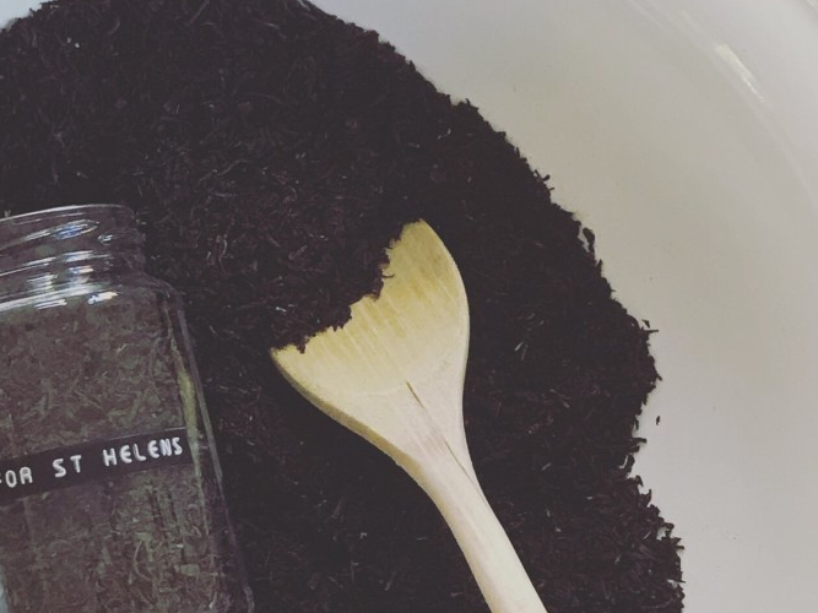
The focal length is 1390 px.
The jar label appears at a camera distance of 34 cm.
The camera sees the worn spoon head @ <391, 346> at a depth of 36 cm.
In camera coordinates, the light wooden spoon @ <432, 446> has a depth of 36 cm.
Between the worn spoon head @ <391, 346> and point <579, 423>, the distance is 6 cm.
